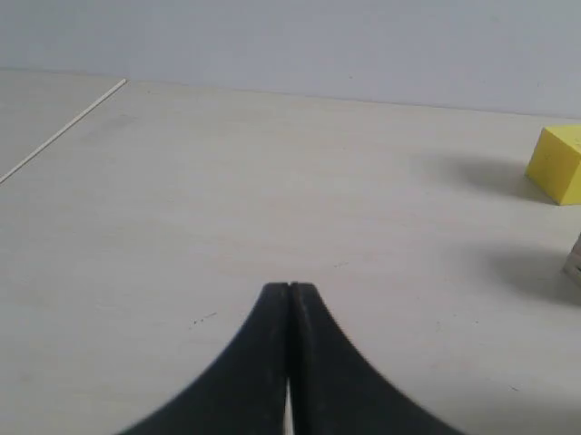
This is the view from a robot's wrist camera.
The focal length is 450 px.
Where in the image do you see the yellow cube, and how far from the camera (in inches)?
<559, 162>, 18.0 inches
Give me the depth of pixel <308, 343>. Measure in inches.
3.4 inches
